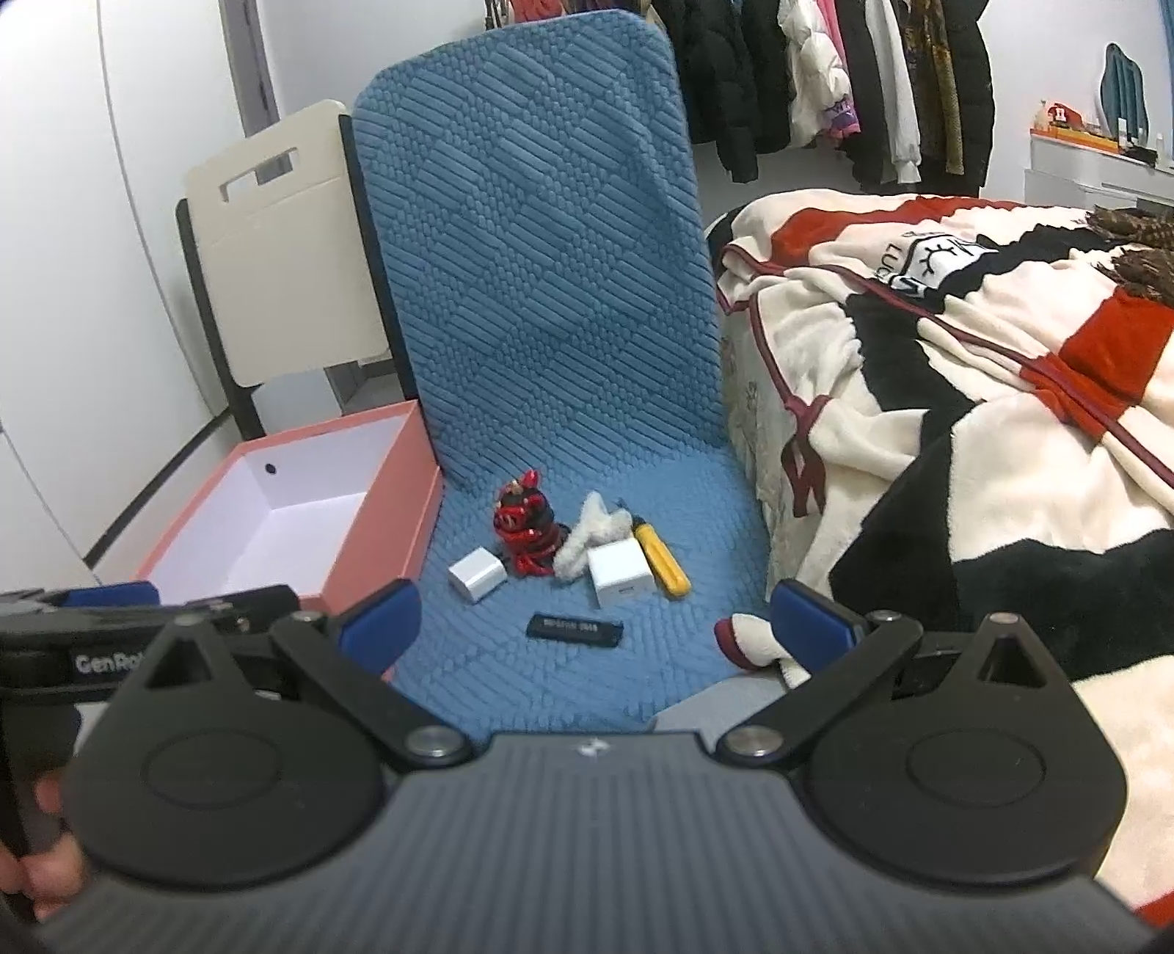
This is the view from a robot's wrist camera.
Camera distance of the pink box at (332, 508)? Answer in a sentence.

The pink box at (332, 508) has a depth from the camera of 68.8 cm.

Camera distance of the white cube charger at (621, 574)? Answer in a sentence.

The white cube charger at (621, 574) has a depth from the camera of 46.4 cm.

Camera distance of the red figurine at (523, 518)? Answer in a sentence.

The red figurine at (523, 518) has a depth from the camera of 49.2 cm.

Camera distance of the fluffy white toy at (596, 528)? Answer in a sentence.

The fluffy white toy at (596, 528) has a depth from the camera of 51.0 cm.

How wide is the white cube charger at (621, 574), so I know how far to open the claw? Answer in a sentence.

The white cube charger at (621, 574) has a width of 5.0 cm.

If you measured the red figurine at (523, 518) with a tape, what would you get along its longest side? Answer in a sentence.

The maximum extent of the red figurine at (523, 518) is roughly 9.4 cm.

